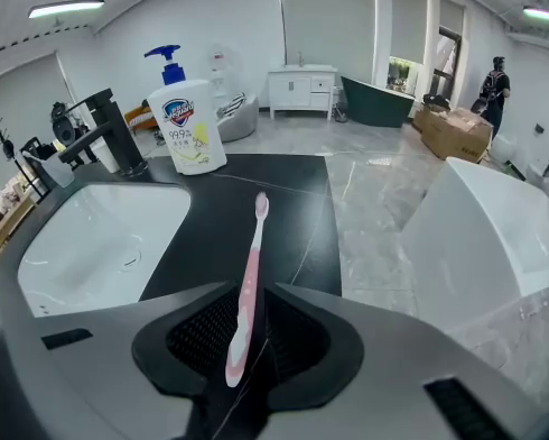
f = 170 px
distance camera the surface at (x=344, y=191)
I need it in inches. Around 53 in
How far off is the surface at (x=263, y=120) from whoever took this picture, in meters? Around 2.47 m
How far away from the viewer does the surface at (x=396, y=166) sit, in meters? Around 1.58 m
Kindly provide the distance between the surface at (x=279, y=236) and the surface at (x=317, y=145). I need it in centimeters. Around 196 cm
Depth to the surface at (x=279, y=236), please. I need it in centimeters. Around 19 cm
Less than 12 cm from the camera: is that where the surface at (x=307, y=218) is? No
